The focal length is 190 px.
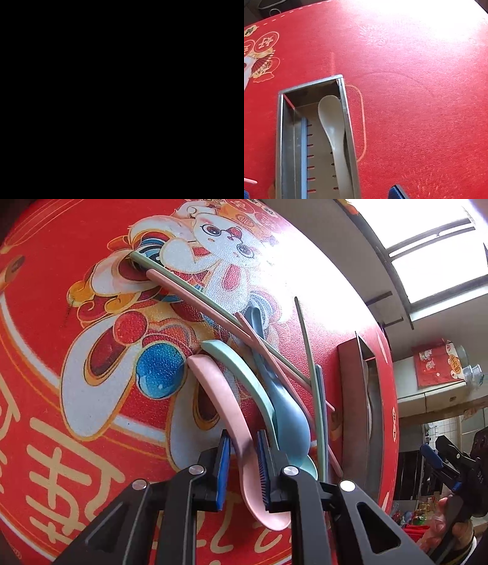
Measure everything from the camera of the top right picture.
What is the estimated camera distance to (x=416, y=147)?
241 millimetres

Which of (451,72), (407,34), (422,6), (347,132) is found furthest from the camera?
(422,6)

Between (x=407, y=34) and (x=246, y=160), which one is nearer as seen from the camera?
(x=246, y=160)

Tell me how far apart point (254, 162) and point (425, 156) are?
247mm

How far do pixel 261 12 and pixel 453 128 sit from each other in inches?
44.03

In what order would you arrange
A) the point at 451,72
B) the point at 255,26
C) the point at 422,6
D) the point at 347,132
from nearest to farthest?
the point at 347,132 < the point at 451,72 < the point at 422,6 < the point at 255,26

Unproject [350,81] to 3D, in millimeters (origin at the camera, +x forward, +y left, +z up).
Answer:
(312, 25, 29)

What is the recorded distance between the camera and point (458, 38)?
36.1 cm

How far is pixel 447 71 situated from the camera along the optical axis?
0.311 metres

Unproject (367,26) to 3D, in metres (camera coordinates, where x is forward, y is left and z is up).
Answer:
(0.396, -0.009, 0.157)

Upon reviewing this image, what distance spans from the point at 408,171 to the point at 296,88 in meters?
0.189

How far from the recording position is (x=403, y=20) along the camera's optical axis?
40.1cm

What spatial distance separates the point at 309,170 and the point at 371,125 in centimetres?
10.5

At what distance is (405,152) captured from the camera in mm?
238

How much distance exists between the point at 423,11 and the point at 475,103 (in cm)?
26.2

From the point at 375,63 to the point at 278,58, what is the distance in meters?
0.203

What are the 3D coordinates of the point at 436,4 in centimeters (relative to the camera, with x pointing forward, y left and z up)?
(44.3, -20.0, 25.7)

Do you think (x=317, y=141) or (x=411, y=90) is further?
(x=411, y=90)

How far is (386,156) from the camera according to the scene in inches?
9.32

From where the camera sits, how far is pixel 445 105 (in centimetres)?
27.4

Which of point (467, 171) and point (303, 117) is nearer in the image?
point (467, 171)

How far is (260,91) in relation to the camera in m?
0.326

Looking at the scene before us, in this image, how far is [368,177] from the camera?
0.733 feet
